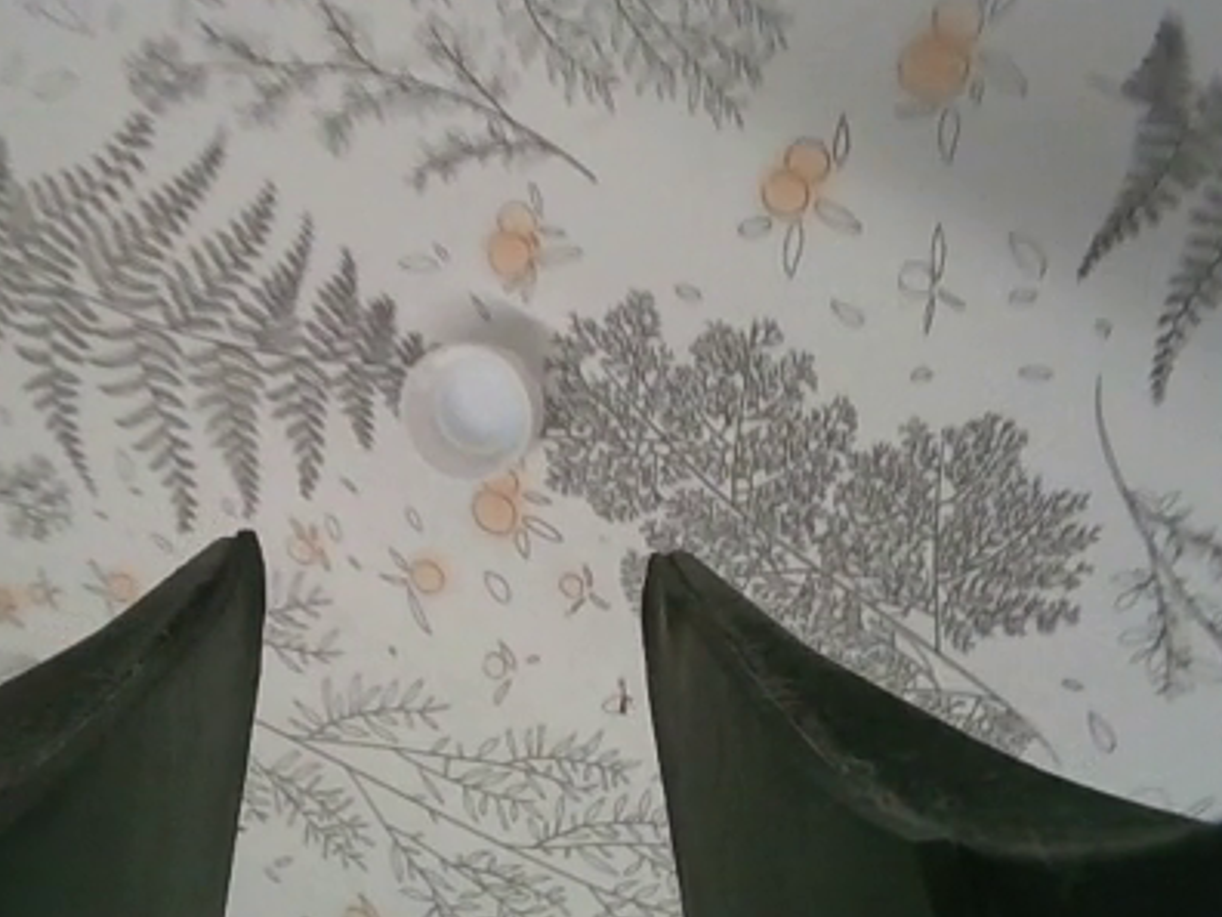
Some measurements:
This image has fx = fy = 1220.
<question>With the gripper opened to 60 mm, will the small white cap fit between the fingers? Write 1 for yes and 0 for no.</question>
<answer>1</answer>
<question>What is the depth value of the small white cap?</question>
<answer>277 mm.</answer>
